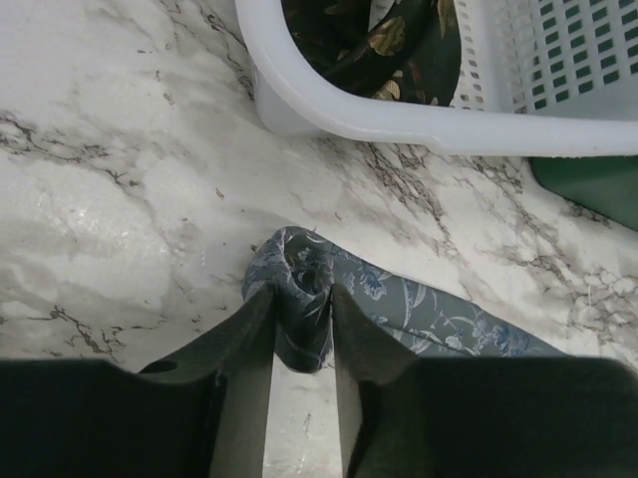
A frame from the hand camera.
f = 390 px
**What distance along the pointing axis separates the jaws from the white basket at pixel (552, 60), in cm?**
18.8 centimeters.

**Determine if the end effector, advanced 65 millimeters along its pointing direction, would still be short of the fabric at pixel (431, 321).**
No.

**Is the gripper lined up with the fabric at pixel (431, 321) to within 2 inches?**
No.

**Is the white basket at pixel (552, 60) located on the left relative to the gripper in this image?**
No.

